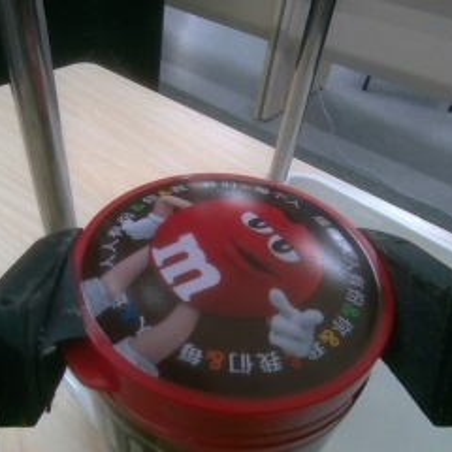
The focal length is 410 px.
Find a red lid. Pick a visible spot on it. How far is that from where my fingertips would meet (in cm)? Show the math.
Where the fingertips would meet: pixel (212, 249), depth ≈ 11.2 cm
Red lid: pixel (230, 290), depth ≈ 7.6 cm
Forward = object depth - fingertip depth = 7.6 - 11.2 = -3.6 cm
Right of the fingertips ≈ 0.1 cm
Down from the fingertips ≈ 0.6 cm
Distance = √(forward² + right² + down²) = √((-3.6)² + 0.1² + 0.6²) = 3.7 cm
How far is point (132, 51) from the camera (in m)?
1.021
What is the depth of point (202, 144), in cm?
43.9
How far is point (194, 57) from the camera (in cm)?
219.2
